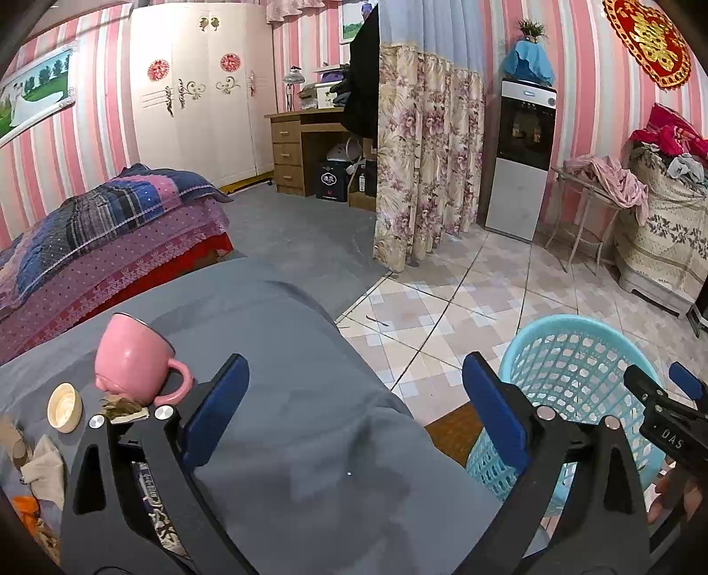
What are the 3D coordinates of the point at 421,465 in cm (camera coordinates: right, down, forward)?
(4.9, 13.4, 16.2)

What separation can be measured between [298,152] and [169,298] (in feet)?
6.586

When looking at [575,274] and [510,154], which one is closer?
[575,274]

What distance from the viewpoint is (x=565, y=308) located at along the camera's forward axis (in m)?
0.985

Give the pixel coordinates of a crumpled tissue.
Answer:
[44,469]

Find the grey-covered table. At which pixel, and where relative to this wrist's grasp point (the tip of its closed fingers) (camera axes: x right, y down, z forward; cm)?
(288, 354), offset (-6.2, 3.4, 11.8)

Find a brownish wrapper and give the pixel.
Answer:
(120, 407)

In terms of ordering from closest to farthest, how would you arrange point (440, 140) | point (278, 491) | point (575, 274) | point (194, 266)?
point (278, 491)
point (440, 140)
point (194, 266)
point (575, 274)

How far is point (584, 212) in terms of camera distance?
118.3 centimetres

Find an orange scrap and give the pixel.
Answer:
[27,509]

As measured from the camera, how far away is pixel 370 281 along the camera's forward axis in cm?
118.7

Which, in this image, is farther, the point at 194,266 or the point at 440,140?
the point at 194,266

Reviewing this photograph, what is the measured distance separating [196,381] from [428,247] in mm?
1200

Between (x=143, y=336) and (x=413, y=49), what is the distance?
40.41 inches

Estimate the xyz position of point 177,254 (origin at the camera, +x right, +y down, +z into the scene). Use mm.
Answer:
(-746, -117, 980)

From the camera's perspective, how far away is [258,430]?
183 mm

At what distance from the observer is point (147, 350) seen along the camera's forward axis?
183mm

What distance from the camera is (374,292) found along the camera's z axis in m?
1.127

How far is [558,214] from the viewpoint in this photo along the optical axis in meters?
1.486

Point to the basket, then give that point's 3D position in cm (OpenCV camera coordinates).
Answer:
(575, 367), at (31.5, 12.2, 27.7)

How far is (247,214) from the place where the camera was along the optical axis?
1.945 metres

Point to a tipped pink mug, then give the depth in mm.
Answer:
(133, 358), 169 mm

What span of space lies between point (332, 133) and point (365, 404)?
87.93 inches
